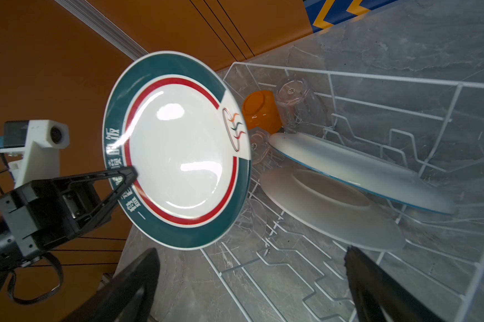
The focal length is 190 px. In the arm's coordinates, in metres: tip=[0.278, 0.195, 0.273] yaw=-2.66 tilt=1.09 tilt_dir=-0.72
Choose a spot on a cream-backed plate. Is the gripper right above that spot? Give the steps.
Cream-backed plate: at (175, 131)
Going straight down, the gripper lands at: (346, 258)
Gap right in the image ≈ -0.113 m
Gap up in the image ≈ 0.122 m
Image right, in the arm's axes = (cos(yaw), sin(yaw)) = (cos(-2.66), sin(-2.66)) = (-0.886, -0.463)
Image up, in the arm's axes = (-sin(yaw), cos(yaw)) = (0.463, -0.886)
Move = gap right * image right + gap up * image up = -0.113 * (-0.886, -0.463) + 0.122 * (0.463, -0.886) = (0.157, -0.056) m
Target = tip + move = (0.278, 0.195) + (0.157, -0.056) = (0.435, 0.139) m
Distance to move = sqrt(0.157^2 + (-0.056)^2) = 0.167 m
Lined up (within 0.02 m)? 0.167 >= 0.02, so no
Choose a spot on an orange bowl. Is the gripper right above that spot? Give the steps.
Orange bowl: at (260, 112)
Going straight down, the gripper lands at: (346, 258)
Gap right in the image ≈ -0.094 m
Gap up in the image ≈ 0.254 m
Image right, in the arm's axes = (cos(yaw), sin(yaw)) = (cos(-2.66), sin(-2.66)) = (-0.886, -0.463)
Image up, in the arm's axes = (-sin(yaw), cos(yaw)) = (0.463, -0.886)
Move = gap right * image right + gap up * image up = -0.094 * (-0.886, -0.463) + 0.254 * (0.463, -0.886) = (0.201, -0.182) m
Target = tip + move = (0.278, 0.195) + (0.201, -0.182) = (0.479, 0.013) m
Distance to move = sqrt(0.201^2 + (-0.182)^2) = 0.271 m
Lined up (within 0.02 m)? 0.271 >= 0.02, so no
